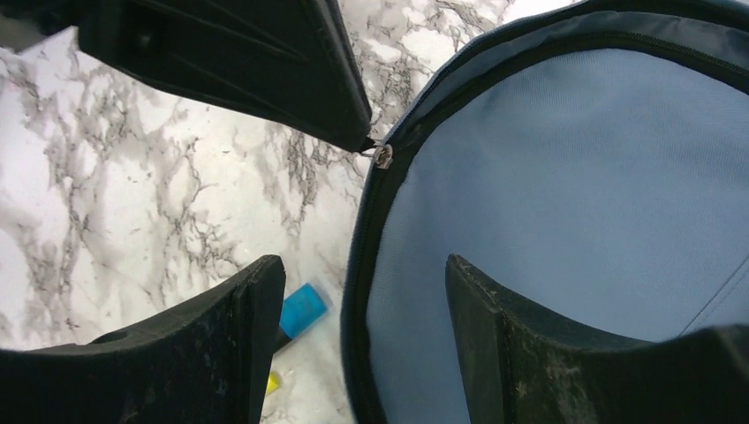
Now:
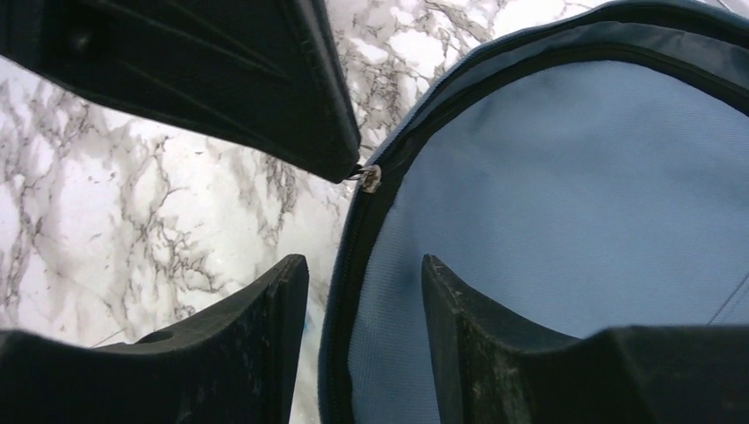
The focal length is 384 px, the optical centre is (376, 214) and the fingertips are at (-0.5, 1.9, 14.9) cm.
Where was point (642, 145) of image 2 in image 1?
[643, 127]
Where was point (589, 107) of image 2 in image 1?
[592, 93]
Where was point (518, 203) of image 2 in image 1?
[524, 186]
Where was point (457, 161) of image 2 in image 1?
[465, 148]
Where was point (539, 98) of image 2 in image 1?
[542, 86]
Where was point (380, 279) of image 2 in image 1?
[392, 262]
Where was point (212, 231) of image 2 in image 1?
[239, 224]
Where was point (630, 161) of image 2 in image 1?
[632, 142]
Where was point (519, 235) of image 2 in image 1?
[526, 216]
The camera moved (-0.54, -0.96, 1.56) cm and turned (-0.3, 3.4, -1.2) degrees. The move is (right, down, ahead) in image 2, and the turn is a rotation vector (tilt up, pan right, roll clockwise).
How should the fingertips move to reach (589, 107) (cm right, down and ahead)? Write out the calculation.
In image 1: (592, 93)
Lens distortion: small
Without the rotation = (592, 93) rotated by (0.3, -3.4, 1.2) degrees = (566, 99)
Disparity in x = 566 − 589 = -23 px
Pixels from centre = 566 − 376 = 190 px
Depth = (focal length × move right − pixels from centre × move ahead) / disparity = (384 × (-0.54) − 190 × 1.56) / (-23) = (-207.36 − 296.4) / (-23) = -503.76 / (-23) = 21.9 cm
Right of the camera ≈ 12.3 cm
Down from the camera ≈ -6.2 cm
Offset = (right, down, depth) − fingertips = (12.3, -6.2, 21.9) − (-0.5, 1.9, 14.9) = (12.8, -8.1, 7.0) cm
Between the fingers? no
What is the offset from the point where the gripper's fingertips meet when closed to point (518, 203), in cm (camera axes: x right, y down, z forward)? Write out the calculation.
In image 1: (524, 186)
Lens distortion: small
Without the rotation = (524, 186) rotated by (0.3, -3.4, 1.2) degrees = (499, 187)
Disparity in x = 499 − 518 = -19 px
Pixels from centre = 499 − 376 = 123 px
Depth = (focal length × move right − pixels from centre × move ahead) / disparity = (384 × (-0.54) − 123 × 1.56) / (-19) = (-207.36 − 191.88) / (-19) = -399.24 / (-19) = 21.0 cm
Right of the camera = (x − centre x) × depth / focal length = (518 − 376) × 21.0 / 384 = 7.8 cm
Down from the camera = (y − centre y) × depth / focal length = (203 − 214) × 21.0 / 384 = -0.6 cm
Offset = (right, down, depth) − fingertips = (7.8, -0.6, 21.0) − (-0.5, 1.9, 14.9) = (8.3, -2.5, 6.1) cm
Between the fingers? no
